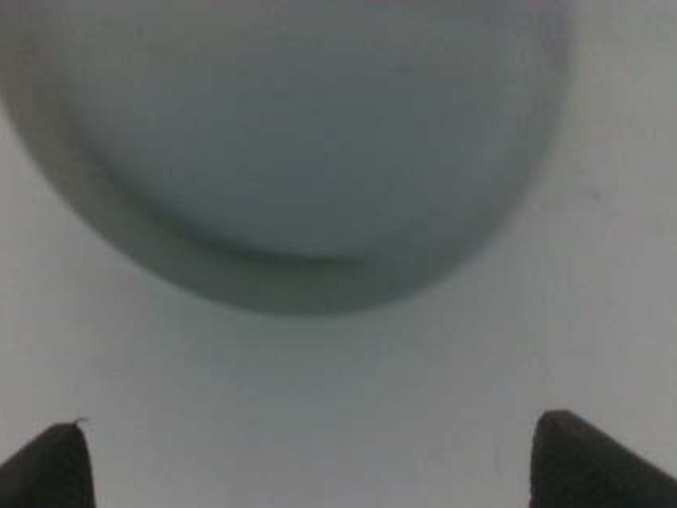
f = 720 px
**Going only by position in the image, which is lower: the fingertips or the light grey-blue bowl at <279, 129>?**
the fingertips

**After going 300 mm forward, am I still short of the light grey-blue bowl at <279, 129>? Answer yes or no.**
no

